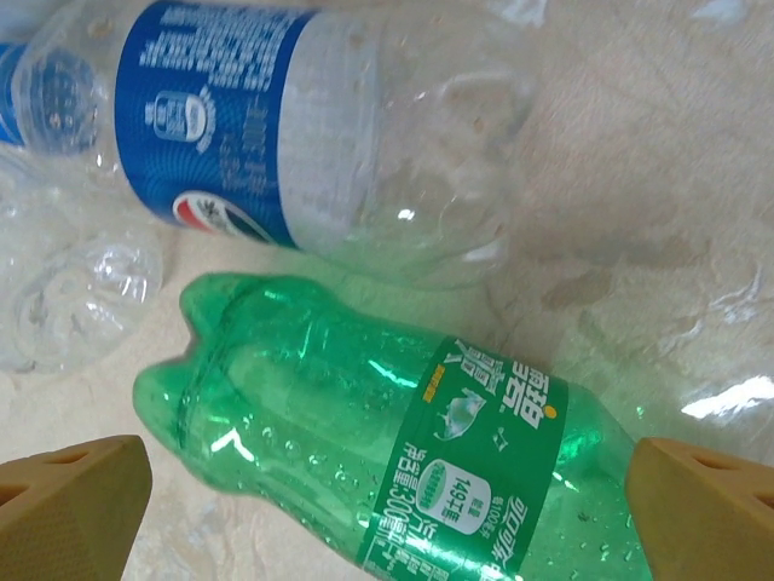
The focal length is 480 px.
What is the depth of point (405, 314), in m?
0.152
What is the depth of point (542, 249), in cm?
13.4
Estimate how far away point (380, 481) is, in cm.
9.3
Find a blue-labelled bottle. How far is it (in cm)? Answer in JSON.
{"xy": [302, 132], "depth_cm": 9.3}
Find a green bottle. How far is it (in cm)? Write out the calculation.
Pixel: (399, 447)
Endpoints: (171, 361), (639, 545)
Span in the image = √((639 − 171)² + (545 − 361)²) = 503 px
Actual span ≈ 10.7 cm
Distance from the camera = focal length × actual span / span in the image = 480 × 10.7 / 503 = 10.2 cm
